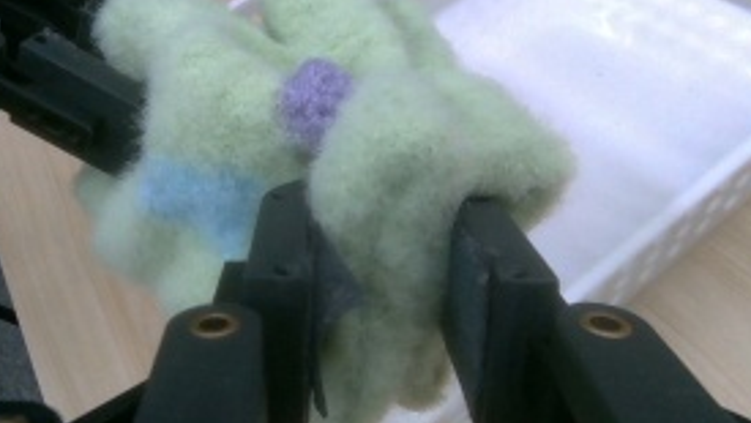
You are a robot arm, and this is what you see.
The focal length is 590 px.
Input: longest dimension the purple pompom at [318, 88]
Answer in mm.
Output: approx. 14 millimeters
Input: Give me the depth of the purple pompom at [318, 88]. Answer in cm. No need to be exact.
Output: approx. 10 centimeters
